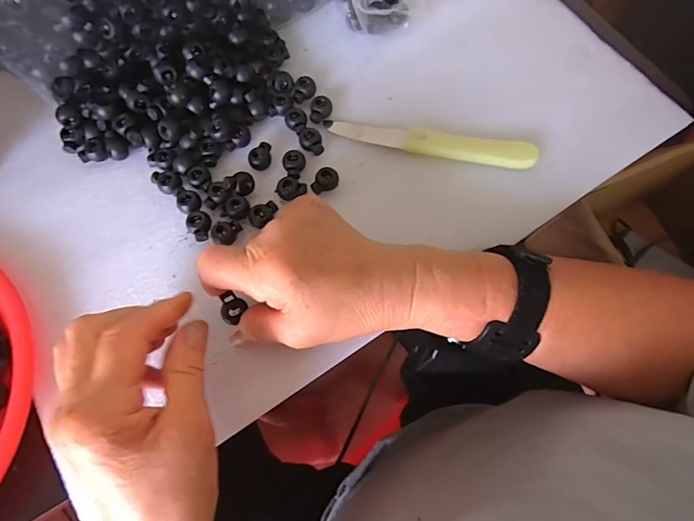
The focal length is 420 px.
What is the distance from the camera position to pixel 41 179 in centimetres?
33.5

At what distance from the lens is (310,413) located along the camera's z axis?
920 mm

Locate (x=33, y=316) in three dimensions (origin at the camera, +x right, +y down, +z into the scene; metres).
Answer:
(-0.212, 0.038, 0.287)

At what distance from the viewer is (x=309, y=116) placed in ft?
1.120

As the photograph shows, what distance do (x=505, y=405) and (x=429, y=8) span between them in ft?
1.135

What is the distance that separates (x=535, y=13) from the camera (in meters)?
0.379

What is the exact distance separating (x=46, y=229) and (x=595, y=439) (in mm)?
393

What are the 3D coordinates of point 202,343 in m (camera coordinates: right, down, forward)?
(-0.084, 0.048, 0.246)

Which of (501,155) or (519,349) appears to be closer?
(519,349)

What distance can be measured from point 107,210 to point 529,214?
0.317 meters

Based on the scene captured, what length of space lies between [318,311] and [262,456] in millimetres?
469

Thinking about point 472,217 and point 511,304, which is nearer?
point 511,304

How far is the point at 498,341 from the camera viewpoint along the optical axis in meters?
0.261

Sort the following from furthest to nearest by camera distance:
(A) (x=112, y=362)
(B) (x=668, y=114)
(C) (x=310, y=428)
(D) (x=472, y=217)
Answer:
(C) (x=310, y=428) → (B) (x=668, y=114) → (D) (x=472, y=217) → (A) (x=112, y=362)

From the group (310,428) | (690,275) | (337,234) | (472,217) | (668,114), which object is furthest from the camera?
(310,428)

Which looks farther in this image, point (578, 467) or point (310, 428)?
point (310, 428)

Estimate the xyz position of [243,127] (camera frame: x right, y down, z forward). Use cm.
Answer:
(-8.2, -10.5, 33.5)

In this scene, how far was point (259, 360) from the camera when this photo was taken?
11.35 inches

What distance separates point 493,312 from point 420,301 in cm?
4.6

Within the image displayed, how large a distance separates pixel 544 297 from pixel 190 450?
212mm

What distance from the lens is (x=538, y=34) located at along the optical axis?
0.372 m

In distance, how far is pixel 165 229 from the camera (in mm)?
319

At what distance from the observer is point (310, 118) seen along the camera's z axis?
0.342m
